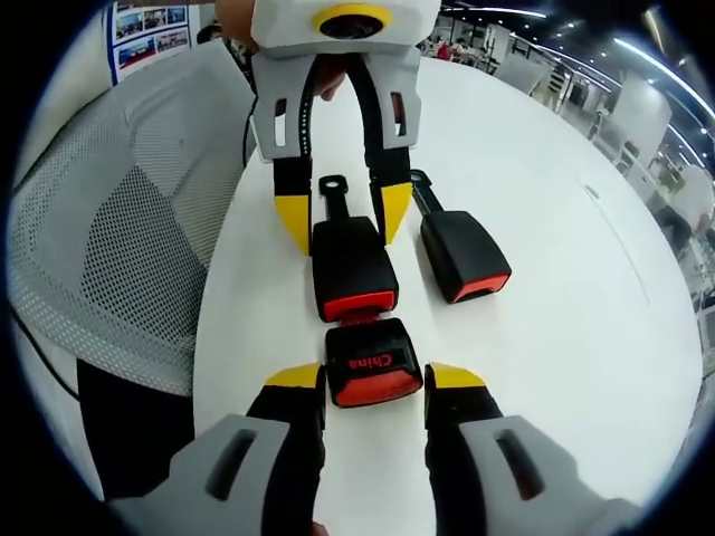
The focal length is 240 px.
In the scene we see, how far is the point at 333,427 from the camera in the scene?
125mm

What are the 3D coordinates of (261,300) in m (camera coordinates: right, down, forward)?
(-0.078, 0.025, 0.170)

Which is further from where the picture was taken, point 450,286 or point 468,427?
point 450,286

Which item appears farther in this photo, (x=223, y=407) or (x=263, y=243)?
(x=263, y=243)

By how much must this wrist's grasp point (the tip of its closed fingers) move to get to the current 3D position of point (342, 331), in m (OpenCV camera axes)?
(-0.016, -0.024, 0.013)

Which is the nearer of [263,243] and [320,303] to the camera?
[320,303]

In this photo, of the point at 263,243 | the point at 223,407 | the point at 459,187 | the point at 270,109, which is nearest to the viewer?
the point at 270,109

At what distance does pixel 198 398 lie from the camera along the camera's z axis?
0.400 ft

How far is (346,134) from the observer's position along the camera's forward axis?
0.997ft

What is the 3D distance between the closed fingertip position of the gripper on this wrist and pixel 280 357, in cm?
6.4

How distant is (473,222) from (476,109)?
0.417 meters

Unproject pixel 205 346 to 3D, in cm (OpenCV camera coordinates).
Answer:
(-12.0, 6.0, 14.4)

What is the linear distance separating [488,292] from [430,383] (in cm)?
10.7

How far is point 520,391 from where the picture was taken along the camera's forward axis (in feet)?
0.450

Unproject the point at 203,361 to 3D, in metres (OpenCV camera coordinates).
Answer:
(-0.119, 0.070, 0.138)

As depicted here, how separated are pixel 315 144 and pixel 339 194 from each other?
0.125 m

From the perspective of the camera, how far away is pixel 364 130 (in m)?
0.136

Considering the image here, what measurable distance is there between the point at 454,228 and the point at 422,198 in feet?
0.197

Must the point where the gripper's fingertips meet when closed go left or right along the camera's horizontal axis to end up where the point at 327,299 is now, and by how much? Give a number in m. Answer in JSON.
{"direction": "left", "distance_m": 0.025}

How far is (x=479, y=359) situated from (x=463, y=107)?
0.503 meters

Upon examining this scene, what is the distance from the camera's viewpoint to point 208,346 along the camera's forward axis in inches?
5.71

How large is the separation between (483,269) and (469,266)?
1.1cm

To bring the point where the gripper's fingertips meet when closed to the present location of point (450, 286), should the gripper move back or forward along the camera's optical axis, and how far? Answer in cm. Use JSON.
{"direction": "forward", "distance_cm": 3.4}

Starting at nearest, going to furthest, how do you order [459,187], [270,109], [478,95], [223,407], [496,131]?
[270,109] < [223,407] < [459,187] < [496,131] < [478,95]

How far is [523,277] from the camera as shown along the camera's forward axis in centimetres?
19.3

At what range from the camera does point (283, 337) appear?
0.156m

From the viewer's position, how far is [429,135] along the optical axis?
1.011 feet
